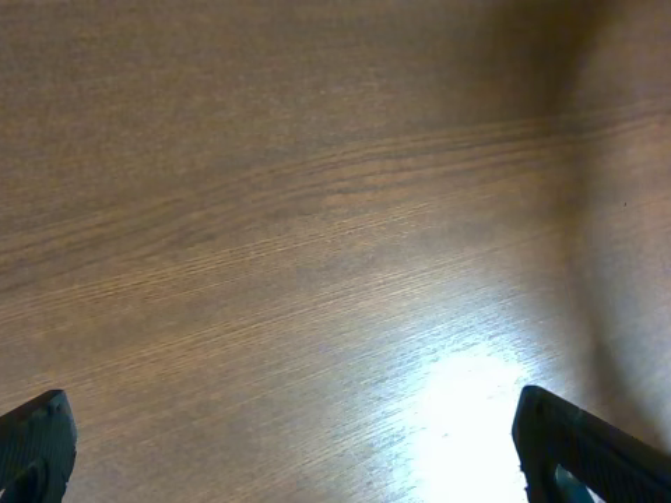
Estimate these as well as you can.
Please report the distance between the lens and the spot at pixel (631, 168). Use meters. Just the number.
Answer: 0.461
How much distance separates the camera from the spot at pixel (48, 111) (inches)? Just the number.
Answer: 10.3
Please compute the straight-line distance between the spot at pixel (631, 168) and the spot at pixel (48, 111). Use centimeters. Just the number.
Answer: 50.1
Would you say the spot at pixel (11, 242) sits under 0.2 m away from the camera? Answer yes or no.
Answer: No.
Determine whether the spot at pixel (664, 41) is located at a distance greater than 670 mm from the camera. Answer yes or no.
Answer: No.
